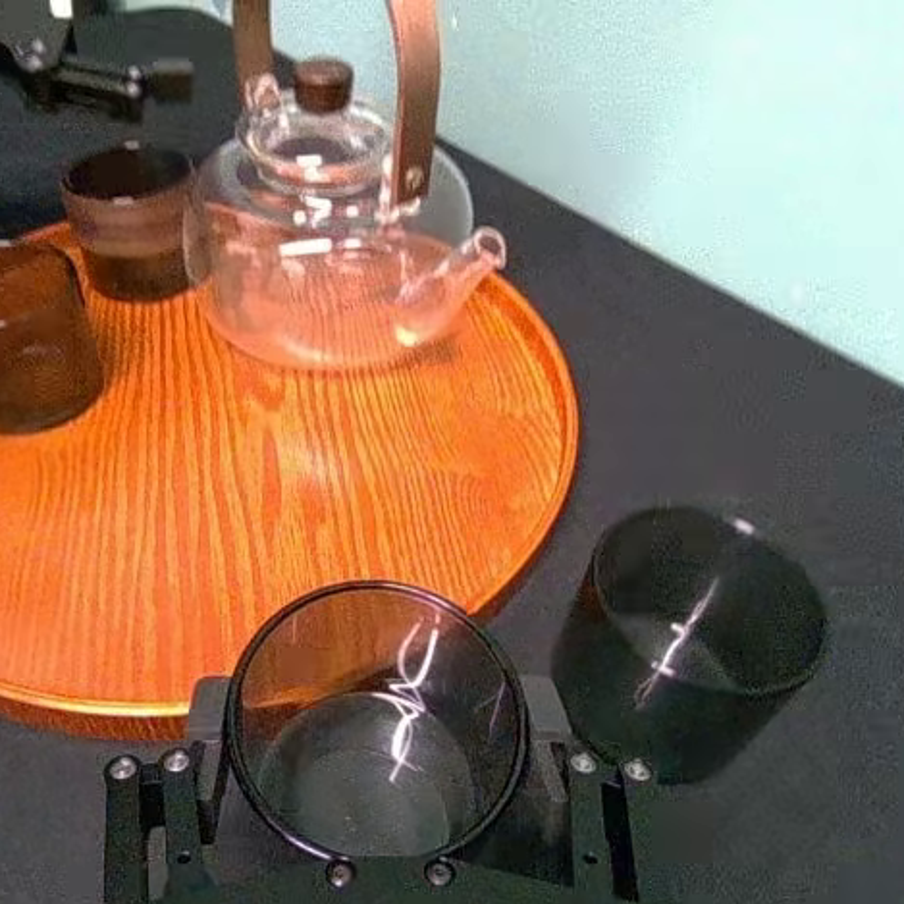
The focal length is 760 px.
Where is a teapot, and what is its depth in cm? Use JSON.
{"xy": [332, 239], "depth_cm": 32.4}
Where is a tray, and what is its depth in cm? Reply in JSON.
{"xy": [83, 567], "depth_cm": 28.9}
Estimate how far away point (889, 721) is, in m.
0.250
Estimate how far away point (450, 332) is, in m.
0.395
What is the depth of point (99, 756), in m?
0.240
